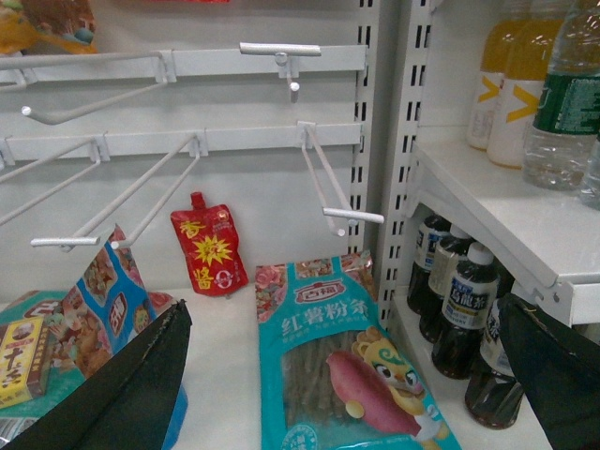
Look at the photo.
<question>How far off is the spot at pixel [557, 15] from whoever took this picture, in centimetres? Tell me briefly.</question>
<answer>The camera sees the spot at pixel [557, 15] at a depth of 37.9 cm.</answer>
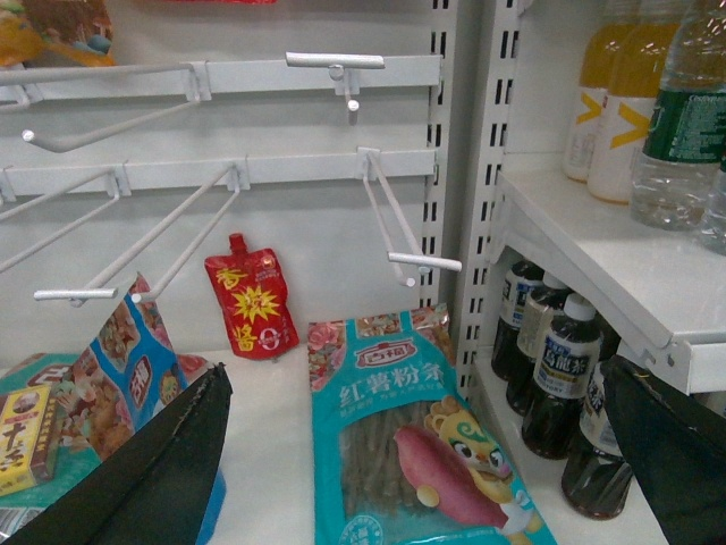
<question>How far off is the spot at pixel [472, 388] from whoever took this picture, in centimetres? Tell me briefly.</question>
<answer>The camera sees the spot at pixel [472, 388] at a depth of 70.9 cm.</answer>
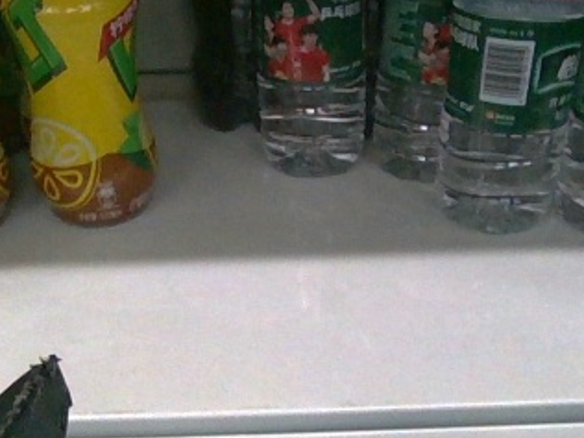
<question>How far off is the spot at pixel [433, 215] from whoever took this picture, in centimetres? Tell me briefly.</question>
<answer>The camera sees the spot at pixel [433, 215] at a depth of 41.2 cm.</answer>
